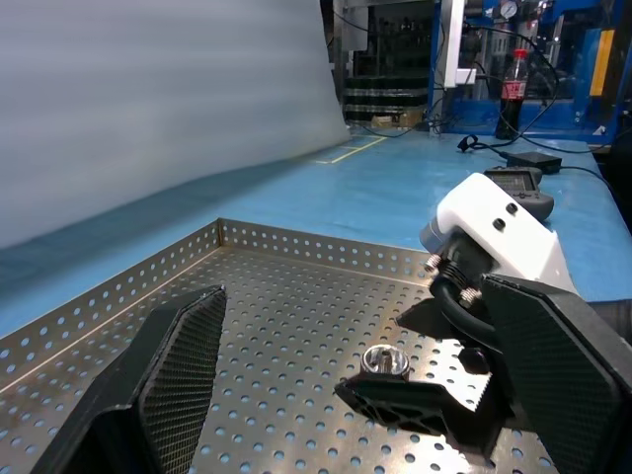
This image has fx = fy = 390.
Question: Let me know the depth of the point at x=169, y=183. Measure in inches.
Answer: ~29 inches

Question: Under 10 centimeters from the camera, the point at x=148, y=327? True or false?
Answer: true

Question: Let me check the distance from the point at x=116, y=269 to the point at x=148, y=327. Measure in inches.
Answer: ~17 inches

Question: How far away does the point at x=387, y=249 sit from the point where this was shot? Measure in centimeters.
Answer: ~42 centimeters

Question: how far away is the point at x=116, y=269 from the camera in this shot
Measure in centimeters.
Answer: ~46 centimeters

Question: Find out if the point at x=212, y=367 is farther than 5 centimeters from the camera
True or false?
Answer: true

